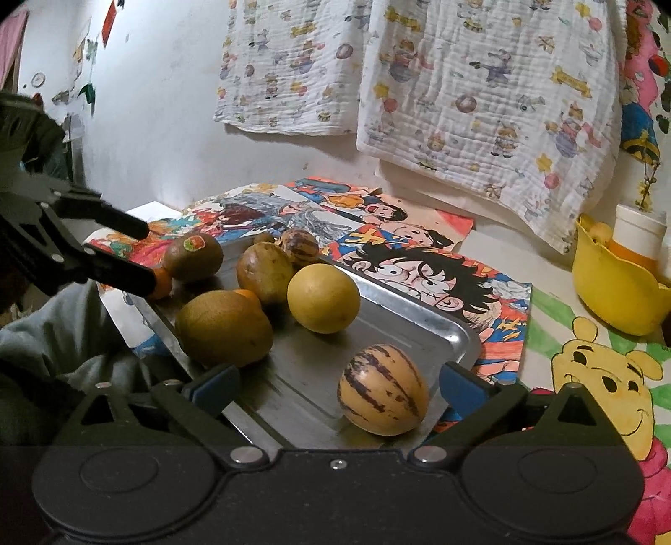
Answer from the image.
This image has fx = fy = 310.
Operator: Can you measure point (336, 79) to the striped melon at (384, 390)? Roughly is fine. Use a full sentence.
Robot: distance from point (336, 79) to the striped melon at (384, 390) is roughly 600 millimeters
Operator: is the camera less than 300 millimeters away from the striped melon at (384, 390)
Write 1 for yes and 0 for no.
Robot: 1
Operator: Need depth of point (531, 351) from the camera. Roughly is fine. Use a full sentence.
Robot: The distance between the lens and point (531, 351) is 258 millimeters.
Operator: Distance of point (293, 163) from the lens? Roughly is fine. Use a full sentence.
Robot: From the viewpoint of this photo, point (293, 163) is 723 millimeters away.
